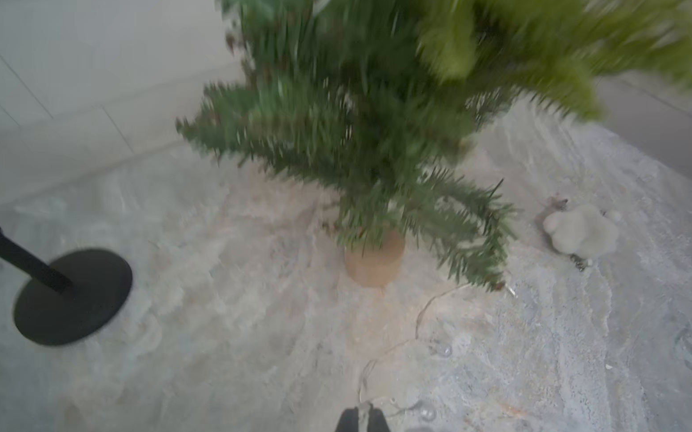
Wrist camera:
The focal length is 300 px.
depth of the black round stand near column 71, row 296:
35 centimetres
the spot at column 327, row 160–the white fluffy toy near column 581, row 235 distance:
39 centimetres
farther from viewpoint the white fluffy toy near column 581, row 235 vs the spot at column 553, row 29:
The white fluffy toy near column 581, row 235
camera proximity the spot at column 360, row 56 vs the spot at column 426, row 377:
The spot at column 360, row 56
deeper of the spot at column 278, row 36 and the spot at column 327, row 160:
The spot at column 327, row 160
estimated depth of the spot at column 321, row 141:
17 centimetres
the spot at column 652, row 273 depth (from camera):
37 centimetres
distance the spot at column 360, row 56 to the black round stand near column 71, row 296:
41 centimetres
